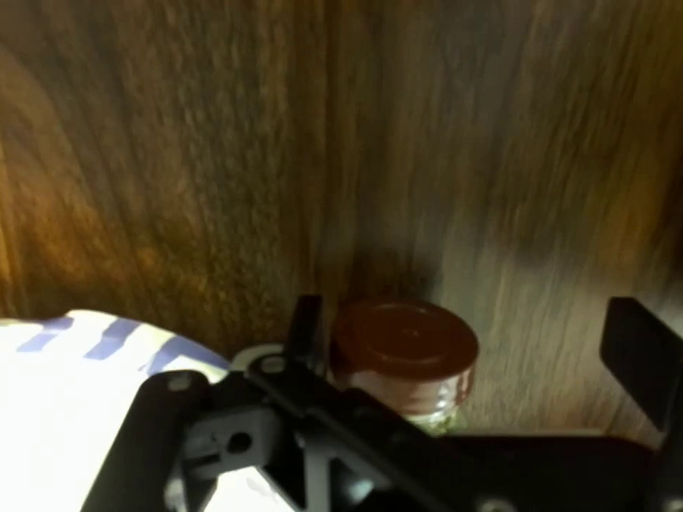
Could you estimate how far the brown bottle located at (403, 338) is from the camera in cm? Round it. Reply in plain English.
15 centimeters from the camera.

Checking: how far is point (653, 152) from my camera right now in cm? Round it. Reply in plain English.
About 16 centimeters.

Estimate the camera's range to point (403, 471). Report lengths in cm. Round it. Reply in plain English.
8 centimeters or so.

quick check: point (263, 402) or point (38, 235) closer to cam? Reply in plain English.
The nearer one is point (263, 402).

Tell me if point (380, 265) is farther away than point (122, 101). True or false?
true

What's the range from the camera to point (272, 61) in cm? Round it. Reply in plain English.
Roughly 14 centimeters.

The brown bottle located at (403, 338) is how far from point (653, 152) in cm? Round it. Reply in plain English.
The distance is about 10 centimeters.

